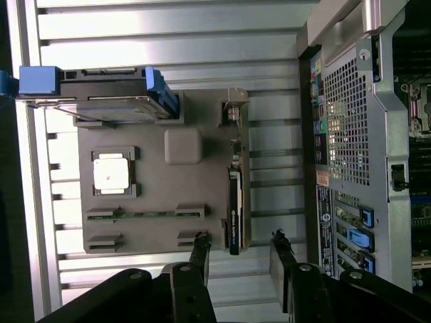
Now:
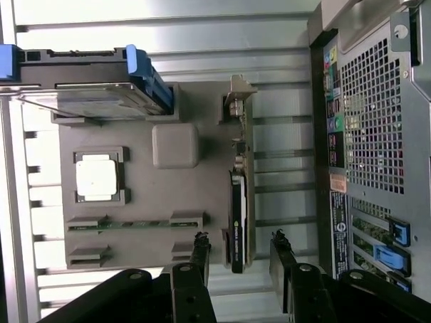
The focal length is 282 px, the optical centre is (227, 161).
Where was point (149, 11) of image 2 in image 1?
[155, 27]
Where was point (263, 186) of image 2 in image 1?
[258, 181]
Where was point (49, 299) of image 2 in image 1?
[69, 281]
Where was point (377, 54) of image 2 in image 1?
[350, 70]
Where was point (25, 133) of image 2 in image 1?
[47, 134]
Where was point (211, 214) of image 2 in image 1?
[211, 205]
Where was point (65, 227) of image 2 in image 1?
[84, 216]
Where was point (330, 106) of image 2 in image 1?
[316, 111]
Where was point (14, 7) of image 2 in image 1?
[38, 24]
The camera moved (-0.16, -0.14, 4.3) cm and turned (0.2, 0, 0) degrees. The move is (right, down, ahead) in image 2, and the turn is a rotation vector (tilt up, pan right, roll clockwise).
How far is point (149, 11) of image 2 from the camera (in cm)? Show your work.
Same point in image 1: (155, 27)
Lens distortion: small
With the camera's turn undone = (155, 27) rotated by (-0.2, 0, 0) degrees = (155, 28)
Shift in y = 28 - 11 = 17 px
Pixels from centre = 28 - 161 = -133 px
Depth = (focal length * move down - pixels from centre * move ahead) / shift = (282 * (-0.14) - (-133) * 4.3) / 17 = (-39.48 - (-571.9)) / 17 = 532.42 / 17 = 31.3 cm
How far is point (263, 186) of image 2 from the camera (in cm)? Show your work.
Same point in image 1: (258, 181)
Lens distortion: small
With the camera's turn undone = (258, 181) rotated by (-0.2, 0, 0) degrees = (258, 182)
Shift in x = 258 - 263 = -5 px, too small to triangulate
Depth ≈ 32.9 cm
